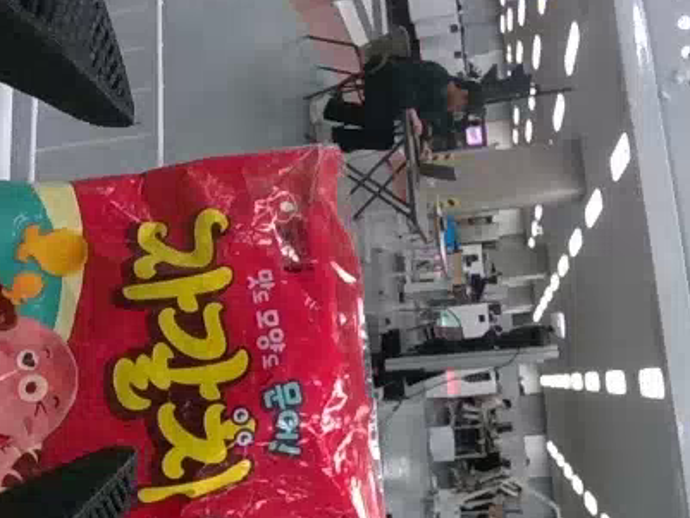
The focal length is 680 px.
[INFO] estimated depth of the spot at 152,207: 31.1 cm
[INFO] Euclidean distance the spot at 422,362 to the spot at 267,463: 405.2 cm
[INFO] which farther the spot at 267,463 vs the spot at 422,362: The spot at 422,362
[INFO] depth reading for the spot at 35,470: 26.3 cm
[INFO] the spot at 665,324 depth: 29.3 cm
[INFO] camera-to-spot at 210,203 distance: 30.7 cm
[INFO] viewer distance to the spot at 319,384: 28.0 cm
